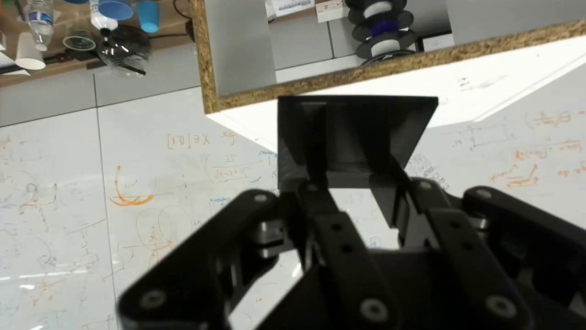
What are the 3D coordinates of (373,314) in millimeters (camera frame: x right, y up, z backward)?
(16, -30, -69)

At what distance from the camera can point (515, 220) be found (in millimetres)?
112

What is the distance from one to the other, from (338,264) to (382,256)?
0.018m

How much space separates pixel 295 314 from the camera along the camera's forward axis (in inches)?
3.04

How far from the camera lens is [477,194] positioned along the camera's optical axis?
124 mm

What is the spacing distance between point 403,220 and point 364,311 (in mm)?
73

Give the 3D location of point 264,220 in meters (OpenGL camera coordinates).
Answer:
(-0.011, -0.019, -0.118)

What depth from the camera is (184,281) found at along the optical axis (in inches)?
3.32

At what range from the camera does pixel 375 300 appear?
7.1 cm

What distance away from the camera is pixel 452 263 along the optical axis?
0.272 feet

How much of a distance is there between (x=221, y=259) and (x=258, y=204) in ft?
0.086

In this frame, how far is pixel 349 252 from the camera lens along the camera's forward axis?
0.284ft

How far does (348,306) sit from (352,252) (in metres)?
0.018

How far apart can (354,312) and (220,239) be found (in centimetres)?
4.8

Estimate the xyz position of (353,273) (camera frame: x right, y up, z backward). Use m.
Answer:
(0.014, -0.025, -0.079)

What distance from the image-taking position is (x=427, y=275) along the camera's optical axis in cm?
8.8

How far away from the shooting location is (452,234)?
0.306 feet
